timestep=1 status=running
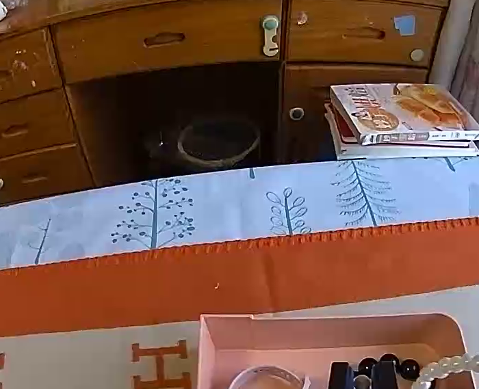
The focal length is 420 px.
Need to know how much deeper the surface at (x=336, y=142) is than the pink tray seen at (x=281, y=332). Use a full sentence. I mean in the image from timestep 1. From the camera, the surface at (x=336, y=142) is more distant than the pink tray seen at (x=281, y=332) by 45.4 centimetres.
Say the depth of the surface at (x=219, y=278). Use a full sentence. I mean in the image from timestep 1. The surface at (x=219, y=278) sits 34.9 centimetres from the camera.
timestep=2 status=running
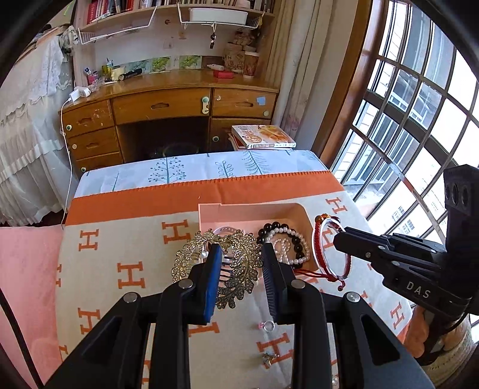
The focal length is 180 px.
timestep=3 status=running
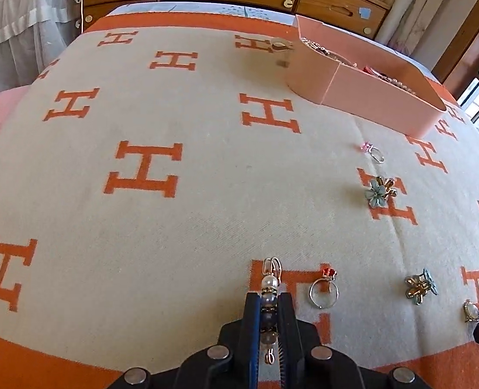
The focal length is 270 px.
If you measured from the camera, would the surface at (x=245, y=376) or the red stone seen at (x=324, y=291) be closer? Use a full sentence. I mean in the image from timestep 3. Checking the surface at (x=245, y=376) against the red stone seen at (x=324, y=291), the one with less depth is the surface at (x=245, y=376).
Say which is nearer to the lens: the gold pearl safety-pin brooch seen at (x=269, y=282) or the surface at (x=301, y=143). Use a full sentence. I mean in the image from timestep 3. Between the gold pearl safety-pin brooch seen at (x=269, y=282) and the surface at (x=301, y=143), the one closer to the camera is the gold pearl safety-pin brooch seen at (x=269, y=282).
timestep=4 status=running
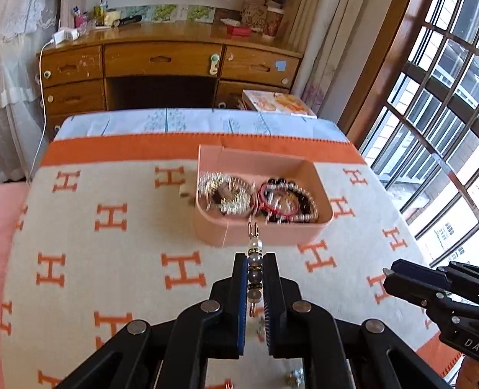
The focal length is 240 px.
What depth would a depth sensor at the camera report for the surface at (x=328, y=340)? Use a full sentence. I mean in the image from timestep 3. The surface at (x=328, y=340) sits 11.5 centimetres from the camera.
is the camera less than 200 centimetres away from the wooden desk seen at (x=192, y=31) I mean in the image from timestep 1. Yes
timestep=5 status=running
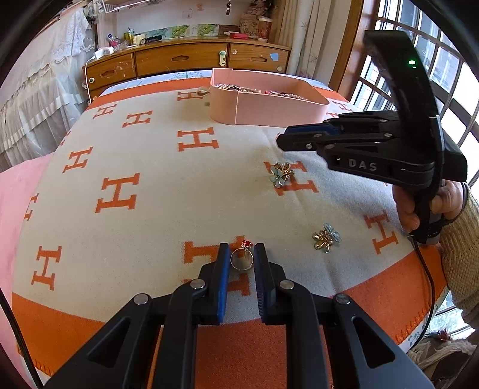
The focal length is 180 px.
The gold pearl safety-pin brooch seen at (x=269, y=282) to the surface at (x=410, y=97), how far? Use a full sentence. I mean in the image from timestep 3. The actual distance between the gold pearl safety-pin brooch seen at (x=269, y=282) and the surface at (x=410, y=97) is close to 21.4 centimetres.
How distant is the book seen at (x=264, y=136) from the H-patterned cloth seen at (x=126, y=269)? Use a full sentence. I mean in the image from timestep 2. The distance separating the H-patterned cloth seen at (x=126, y=269) and the book seen at (x=264, y=136) is roughly 69.7 centimetres.
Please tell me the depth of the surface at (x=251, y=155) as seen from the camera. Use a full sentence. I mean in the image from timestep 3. The surface at (x=251, y=155) sits 17.8 centimetres from the camera.
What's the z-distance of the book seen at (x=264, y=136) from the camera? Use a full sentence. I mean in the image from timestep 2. Along the camera's viewing axis, the book seen at (x=264, y=136) is 74.1 centimetres out.
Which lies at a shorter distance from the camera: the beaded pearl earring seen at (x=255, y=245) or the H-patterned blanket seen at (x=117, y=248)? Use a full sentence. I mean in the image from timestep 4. Of the beaded pearl earring seen at (x=255, y=245) and the H-patterned blanket seen at (x=117, y=248), nearest the camera position is the beaded pearl earring.
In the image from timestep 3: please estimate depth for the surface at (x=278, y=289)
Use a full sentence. The photo places the surface at (x=278, y=289) at a depth of 12.8 centimetres.
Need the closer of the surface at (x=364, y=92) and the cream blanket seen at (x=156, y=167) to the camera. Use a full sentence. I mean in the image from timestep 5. Depth-wise, of the surface at (x=364, y=92) and the cream blanket seen at (x=156, y=167), the nearer is the cream blanket seen at (x=156, y=167).
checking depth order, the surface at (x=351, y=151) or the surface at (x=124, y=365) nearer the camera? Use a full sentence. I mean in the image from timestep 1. Between the surface at (x=351, y=151) and the surface at (x=124, y=365), the one that comes first in depth is the surface at (x=124, y=365).
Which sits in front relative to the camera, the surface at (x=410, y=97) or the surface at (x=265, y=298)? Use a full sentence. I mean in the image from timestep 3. In the comparison between the surface at (x=410, y=97) and the surface at (x=265, y=298), the closer to the camera is the surface at (x=265, y=298).
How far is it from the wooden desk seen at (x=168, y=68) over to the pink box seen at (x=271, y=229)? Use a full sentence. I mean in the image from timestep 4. The direct distance between the wooden desk seen at (x=168, y=68) and the pink box seen at (x=271, y=229) works out to 85.4 centimetres.
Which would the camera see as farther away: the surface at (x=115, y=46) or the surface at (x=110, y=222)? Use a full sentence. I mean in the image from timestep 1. Of the surface at (x=115, y=46) and the surface at (x=110, y=222), the one sitting further away is the surface at (x=115, y=46).
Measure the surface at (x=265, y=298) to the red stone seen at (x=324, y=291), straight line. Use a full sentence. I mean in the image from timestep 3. The 3D distance between the surface at (x=265, y=298) and the red stone seen at (x=324, y=291) comes to 3.8 centimetres.
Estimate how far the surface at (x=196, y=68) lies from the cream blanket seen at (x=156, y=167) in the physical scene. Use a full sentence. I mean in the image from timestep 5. The real-world distance between the cream blanket seen at (x=156, y=167) and the surface at (x=196, y=68) is approximately 90.2 centimetres.
